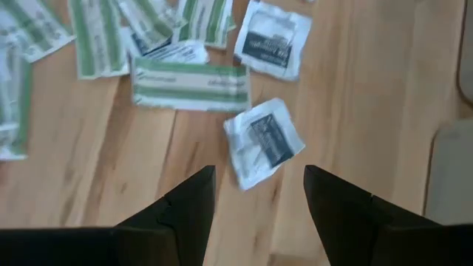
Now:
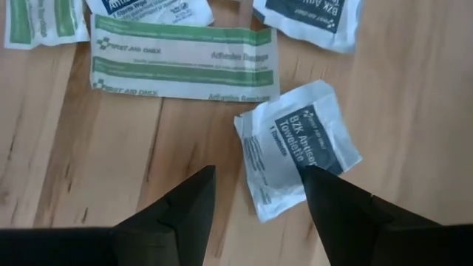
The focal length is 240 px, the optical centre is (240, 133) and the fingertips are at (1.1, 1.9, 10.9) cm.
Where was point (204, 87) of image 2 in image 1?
[204, 103]
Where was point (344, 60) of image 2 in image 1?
[292, 85]
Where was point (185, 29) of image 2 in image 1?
[192, 67]
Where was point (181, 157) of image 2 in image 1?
[188, 148]
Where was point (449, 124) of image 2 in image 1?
[362, 122]
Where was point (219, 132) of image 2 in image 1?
[213, 132]
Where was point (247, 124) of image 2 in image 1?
[232, 126]
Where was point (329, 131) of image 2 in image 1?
[284, 130]
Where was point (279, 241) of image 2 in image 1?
[255, 202]
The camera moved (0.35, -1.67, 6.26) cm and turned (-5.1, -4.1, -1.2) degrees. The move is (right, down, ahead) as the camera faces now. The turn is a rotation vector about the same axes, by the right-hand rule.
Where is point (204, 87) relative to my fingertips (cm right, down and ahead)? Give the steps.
In image 1: (204, 103)
Lens distortion: small
With the camera's turn undone = (204, 103) rotated by (5.1, 4.1, 1.2) degrees = (222, 81)
Parallax in x = 222 - 204 = 18 px
Pixels from centre = 222 - 240 = -18 px
Depth = (focal length * move right - pixels from centre * move ahead) / parallax = (240 * 0.35 - (-18) * 6.26) / 18 = (84 - (-112.68)) / 18 = 196.68 / 18 = 10.9 cm
Right of the camera = (x - centre x) * depth / focal length = (204 - 240) * 10.9 / 240 = -1.6 cm
Down from the camera = (y - centre y) * depth / focal length = (87 - 133) * 10.9 / 240 = -2.1 cm
Offset = (right, down, depth) - fingertips = (-1.6, -2.1, 10.9) - (1.1, 1.9, 10.9) = (-2.7, -4.0, 0.0) cm
If I closed now, would that point be between the fingertips? no
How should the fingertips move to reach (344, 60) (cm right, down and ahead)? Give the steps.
In image 1: (292, 85)
Lens distortion: small
With the camera's turn undone = (292, 85) rotated by (5.1, 4.1, 1.2) degrees = (313, 63)
Parallax in x = 313 - 344 = -31 px
Pixels from centre = 313 - 240 = 73 px
Depth = (focal length * move right - pixels from centre * move ahead) / parallax = (240 * 0.35 - 73 * 6.26) / (-31) = (84 - 456.98) / (-31) = -372.98 / (-31) = 12.0 cm
Right of the camera = (x - centre x) * depth / focal length = (344 - 240) * 12.0 / 240 = 5.2 cm
Down from the camera = (y - centre y) * depth / focal length = (60 - 133) * 12.0 / 240 = -3.6 cm
Offset = (right, down, depth) - fingertips = (5.2, -3.6, 12.0) - (1.1, 1.9, 10.9) = (4.1, -5.5, 1.1) cm
If I closed now, would that point be between the fingertips? no
